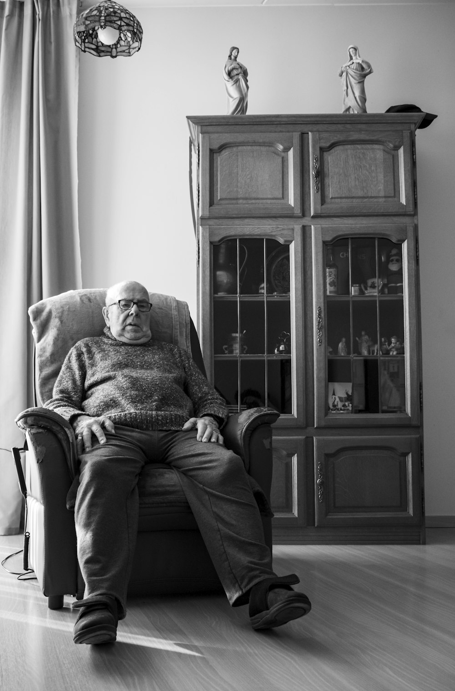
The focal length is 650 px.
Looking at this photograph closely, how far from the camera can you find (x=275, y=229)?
3.12 meters

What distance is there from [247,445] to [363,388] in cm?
114

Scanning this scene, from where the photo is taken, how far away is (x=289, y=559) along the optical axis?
2699mm

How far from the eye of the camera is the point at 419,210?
3.59 meters

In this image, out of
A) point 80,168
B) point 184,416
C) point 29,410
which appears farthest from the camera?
point 80,168

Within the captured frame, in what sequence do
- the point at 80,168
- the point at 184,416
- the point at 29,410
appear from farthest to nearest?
the point at 80,168 > the point at 184,416 > the point at 29,410

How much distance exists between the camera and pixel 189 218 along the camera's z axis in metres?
3.61

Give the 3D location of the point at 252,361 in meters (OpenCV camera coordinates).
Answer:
(0.12, 0.08, 3.16)

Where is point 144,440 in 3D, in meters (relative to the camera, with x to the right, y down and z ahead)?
(-0.28, 0.32, 2.19)

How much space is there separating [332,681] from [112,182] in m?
2.86

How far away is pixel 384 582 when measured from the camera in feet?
7.58

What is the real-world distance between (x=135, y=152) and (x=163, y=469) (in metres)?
2.13

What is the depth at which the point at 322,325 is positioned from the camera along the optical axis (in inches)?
122

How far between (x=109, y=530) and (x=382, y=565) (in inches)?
50.7

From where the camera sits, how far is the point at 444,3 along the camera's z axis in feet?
12.1

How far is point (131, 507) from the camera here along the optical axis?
1887 millimetres

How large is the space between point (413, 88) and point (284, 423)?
206cm

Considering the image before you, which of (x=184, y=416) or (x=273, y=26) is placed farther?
(x=273, y=26)

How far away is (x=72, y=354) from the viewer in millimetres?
2441

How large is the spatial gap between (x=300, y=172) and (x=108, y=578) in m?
2.15

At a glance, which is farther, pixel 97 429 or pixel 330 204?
pixel 330 204

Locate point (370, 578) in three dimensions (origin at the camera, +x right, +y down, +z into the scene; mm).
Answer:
(522, 849, 2371)

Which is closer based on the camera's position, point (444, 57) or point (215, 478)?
point (215, 478)
